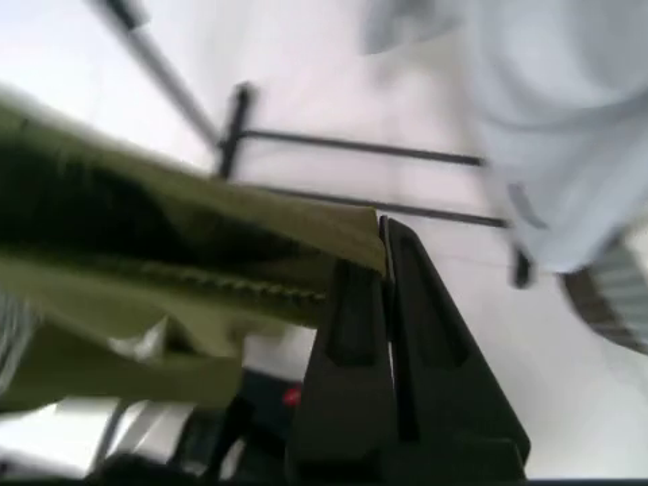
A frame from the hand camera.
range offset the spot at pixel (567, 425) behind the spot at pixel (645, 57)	54.8 cm
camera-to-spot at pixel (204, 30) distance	119.9 cm
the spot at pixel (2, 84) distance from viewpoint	120.9 cm
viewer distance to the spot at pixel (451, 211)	100.3 cm
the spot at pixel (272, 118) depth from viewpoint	111.5 cm
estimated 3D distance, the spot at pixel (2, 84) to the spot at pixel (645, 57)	146.6 cm
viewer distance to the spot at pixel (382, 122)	107.9 cm
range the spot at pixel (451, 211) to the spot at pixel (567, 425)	52.0 cm
